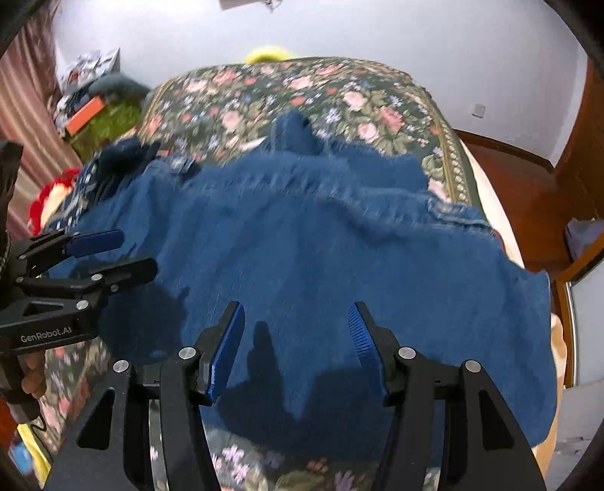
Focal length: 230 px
Operator: What is the distance between the camera and the spot at pixel <295, 216>?
Robot: It's about 18 cm away.
Operator: The spot at pixel <202, 221> or the spot at pixel <393, 125>: which one is nearer the camera?
Robot: The spot at pixel <202, 221> is the nearer one.
Operator: With the spot at pixel <186, 359> as zero, what's the depth of the spot at pixel <154, 162>?
Robot: by 16 cm
